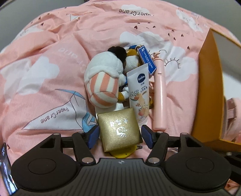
How far away does the open orange box at (209, 90) sit from the point where this was shot?
Options: 10.4 cm | 6.0 cm | 18.1 cm | 3.4 cm
18.1 cm
What is the distance between the camera and the blue tag at (146, 60)?
Options: 46.1 cm | 10.1 cm | 21.6 cm
21.6 cm
If you stretched a string from the white cream tube at (139, 93) straight to the blue tag at (146, 60), how long would it be?
Options: 8.1 cm | 4.3 cm | 29.8 cm | 15.6 cm
8.1 cm
Tell me which of the gold gift box at (119, 131) and the pink cylinder at (159, 98) is more distant from the lens.
Options: the pink cylinder | the gold gift box
the pink cylinder
Estimate the distance from the camera to the white cream tube at (139, 93).
Options: 32.0 cm | 18.3 cm
18.3 cm
Which is the far one, the surface at (123, 12) or the striped plush toy at (104, 84)?
Options: the surface at (123, 12) | the striped plush toy at (104, 84)
the surface at (123, 12)
